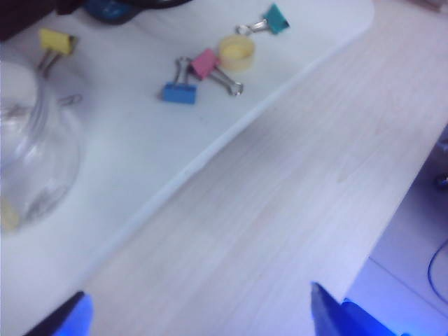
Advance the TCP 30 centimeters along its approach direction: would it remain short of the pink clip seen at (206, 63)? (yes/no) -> No
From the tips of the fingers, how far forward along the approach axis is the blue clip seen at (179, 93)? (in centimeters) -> About 18.8 centimeters
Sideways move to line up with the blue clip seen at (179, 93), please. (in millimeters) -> 33 millimeters to the left
